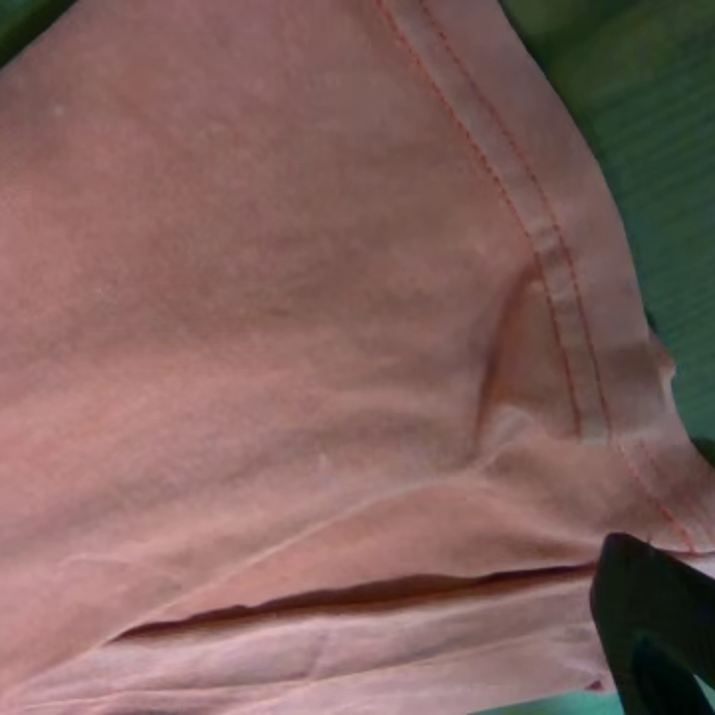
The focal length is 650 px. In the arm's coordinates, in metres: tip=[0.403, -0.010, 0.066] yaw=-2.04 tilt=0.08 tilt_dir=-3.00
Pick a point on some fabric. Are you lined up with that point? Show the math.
Fabric: at (207, 348)
Where the gripper would land: (257, 347)
Gap right in the image ≈ -0.013 m
Gap up in the image ≈ 0.000 m
Image right, in the arm's axes = (cos(yaw), sin(yaw)) = (cos(-2.04), sin(-2.04)) = (-0.452, -0.892)
Image up, in the arm's axes = (-sin(yaw), cos(yaw)) = (0.892, -0.452)
Move = gap right · image right + gap up · image up = -0.013 · (-0.452, -0.892) + 0.000 · (0.892, -0.452) = (0.006, 0.012) m
Target = tip + move = (0.403, -0.010) + (0.006, 0.012) = (0.409, 0.002) m
Length of the move = √(0.006² + 0.012²) = 0.013 m
Lined up (within 0.02 m)? 0.013 < 0.02, so yes
